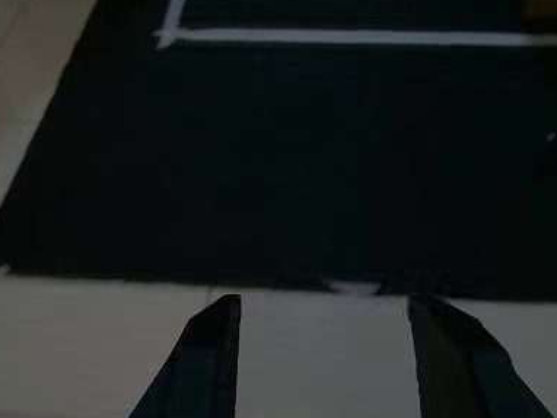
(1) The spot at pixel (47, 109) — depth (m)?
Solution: 1.124
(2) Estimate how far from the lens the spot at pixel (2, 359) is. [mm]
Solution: 817
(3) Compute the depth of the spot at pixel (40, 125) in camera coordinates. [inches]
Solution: 43.3
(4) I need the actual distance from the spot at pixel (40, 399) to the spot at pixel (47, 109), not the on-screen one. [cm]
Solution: 57.4
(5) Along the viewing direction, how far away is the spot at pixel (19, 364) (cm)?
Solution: 81.0
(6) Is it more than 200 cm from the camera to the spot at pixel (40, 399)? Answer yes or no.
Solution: No
